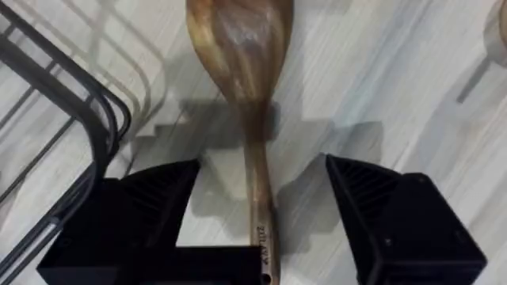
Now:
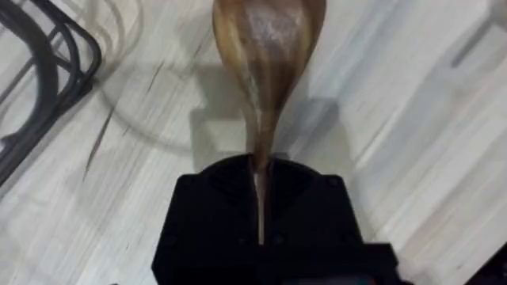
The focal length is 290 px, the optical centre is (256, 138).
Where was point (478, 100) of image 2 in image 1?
[486, 132]
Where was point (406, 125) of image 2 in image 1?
[419, 159]
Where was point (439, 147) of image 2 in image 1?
[453, 179]
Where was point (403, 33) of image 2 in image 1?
[409, 75]
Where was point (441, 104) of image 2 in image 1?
[451, 137]
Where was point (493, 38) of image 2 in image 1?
[493, 74]
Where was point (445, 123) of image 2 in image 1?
[457, 155]
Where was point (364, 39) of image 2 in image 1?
[373, 82]
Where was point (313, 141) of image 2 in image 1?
hidden
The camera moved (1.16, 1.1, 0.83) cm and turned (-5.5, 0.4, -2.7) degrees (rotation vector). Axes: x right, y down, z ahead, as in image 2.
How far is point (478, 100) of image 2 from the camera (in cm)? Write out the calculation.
In image 1: (486, 132)
Lens distortion: small
Without the rotation = (486, 132) rotated by (5.5, -0.4, 2.7) degrees = (484, 115)
Disparity in y = 115 - 100 = 15 px
Pixels from centre = 115 - 138 = -23 px
Depth = (focal length * move down - pixels from centre * move ahead) / disparity = (290 * 1.1 - (-23) * 0.83) / 15 = (319 - (-19.09)) / 15 = 338.09 / 15 = 22.5 cm
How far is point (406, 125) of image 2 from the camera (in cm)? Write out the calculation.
In image 1: (419, 159)
Lens distortion: small
Without the rotation = (419, 159) rotated by (5.5, -0.4, 2.7) degrees = (415, 139)
Disparity in y = 139 - 125 = 14 px
Pixels from centre = 139 - 138 = 1 px
Depth = (focal length * move down - pixels from centre * move ahead) / disparity = (290 * 1.1 - 1 * 0.83) / 14 = (319 - 0.83) / 14 = 318.17 / 14 = 22.7 cm
